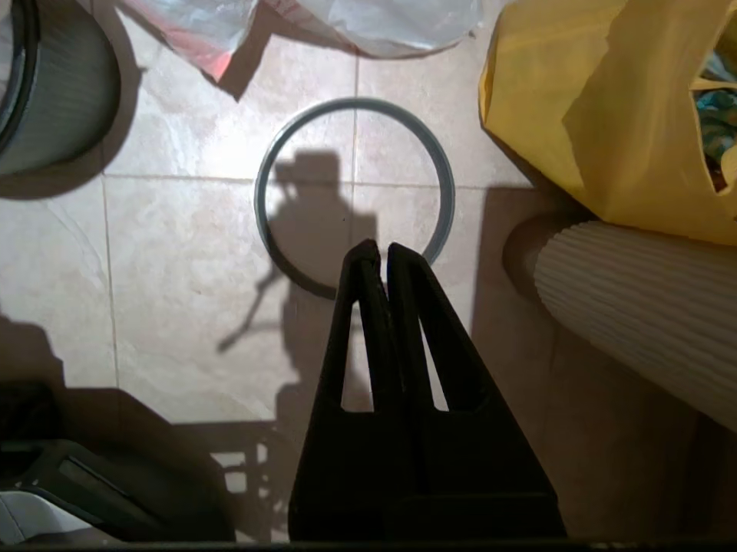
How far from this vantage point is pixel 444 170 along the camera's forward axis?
631mm

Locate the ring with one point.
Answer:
[352,103]

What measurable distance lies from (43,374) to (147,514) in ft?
0.89

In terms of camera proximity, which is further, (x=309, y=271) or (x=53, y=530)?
(x=309, y=271)

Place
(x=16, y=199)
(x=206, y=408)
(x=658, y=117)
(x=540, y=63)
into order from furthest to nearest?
(x=206, y=408), (x=16, y=199), (x=540, y=63), (x=658, y=117)

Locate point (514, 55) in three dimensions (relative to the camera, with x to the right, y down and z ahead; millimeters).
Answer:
(158, -241, 542)

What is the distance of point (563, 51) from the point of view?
0.48m

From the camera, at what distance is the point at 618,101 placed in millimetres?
461

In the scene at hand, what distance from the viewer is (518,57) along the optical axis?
53.7 cm

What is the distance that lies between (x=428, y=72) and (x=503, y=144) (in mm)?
133

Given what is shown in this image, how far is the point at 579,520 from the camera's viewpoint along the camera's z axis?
806mm

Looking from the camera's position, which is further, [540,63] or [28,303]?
[28,303]

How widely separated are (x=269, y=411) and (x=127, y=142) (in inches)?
15.47

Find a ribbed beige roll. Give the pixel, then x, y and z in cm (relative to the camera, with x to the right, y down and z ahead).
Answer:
[682, 322], at (24.8, 3.7, 39.8)

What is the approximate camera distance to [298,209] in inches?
24.39

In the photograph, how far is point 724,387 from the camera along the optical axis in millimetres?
365

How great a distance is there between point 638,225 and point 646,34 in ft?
0.58

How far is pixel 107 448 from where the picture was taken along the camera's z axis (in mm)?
622

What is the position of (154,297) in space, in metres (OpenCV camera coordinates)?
(-0.276, 0.027, 0.616)
